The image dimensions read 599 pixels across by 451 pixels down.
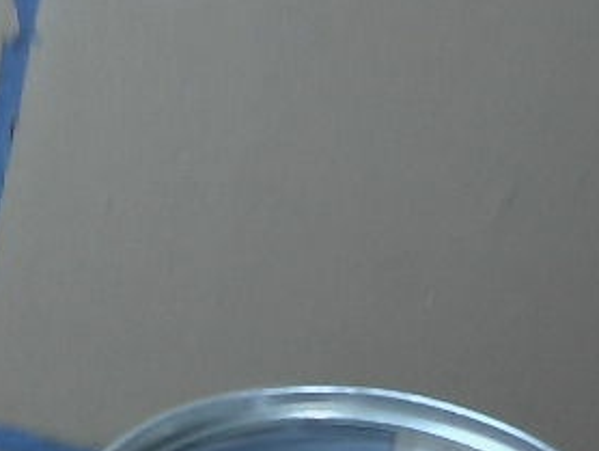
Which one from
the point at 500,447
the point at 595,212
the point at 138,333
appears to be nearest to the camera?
the point at 500,447

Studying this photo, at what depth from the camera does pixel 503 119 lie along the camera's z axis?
315 millimetres

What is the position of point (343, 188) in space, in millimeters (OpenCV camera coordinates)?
(14, -12, 322)

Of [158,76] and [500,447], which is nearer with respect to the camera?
[500,447]

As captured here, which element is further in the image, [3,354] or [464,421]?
[3,354]

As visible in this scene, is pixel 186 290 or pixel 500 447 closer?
pixel 500 447

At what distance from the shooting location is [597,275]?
309mm

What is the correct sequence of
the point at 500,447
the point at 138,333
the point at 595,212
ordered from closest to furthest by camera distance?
1. the point at 500,447
2. the point at 595,212
3. the point at 138,333

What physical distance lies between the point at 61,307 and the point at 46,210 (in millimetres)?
33

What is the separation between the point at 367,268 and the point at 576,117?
0.08 meters

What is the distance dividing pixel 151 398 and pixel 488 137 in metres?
0.14

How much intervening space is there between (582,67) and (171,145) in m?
0.13

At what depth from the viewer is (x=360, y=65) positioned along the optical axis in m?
0.32

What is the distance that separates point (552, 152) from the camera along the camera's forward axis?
31.2cm

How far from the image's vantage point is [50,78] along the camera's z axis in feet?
1.11

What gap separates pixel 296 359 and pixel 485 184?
8.1 cm

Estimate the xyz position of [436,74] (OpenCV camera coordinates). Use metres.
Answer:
(0.044, -0.048, 0.319)

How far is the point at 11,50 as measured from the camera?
0.34 meters

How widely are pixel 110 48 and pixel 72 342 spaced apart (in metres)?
0.10

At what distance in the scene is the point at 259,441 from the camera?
14.3 centimetres

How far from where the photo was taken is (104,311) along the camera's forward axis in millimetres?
333

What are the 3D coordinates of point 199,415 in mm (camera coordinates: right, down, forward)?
(-14, 26, 141)

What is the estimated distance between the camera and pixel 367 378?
31.9 cm
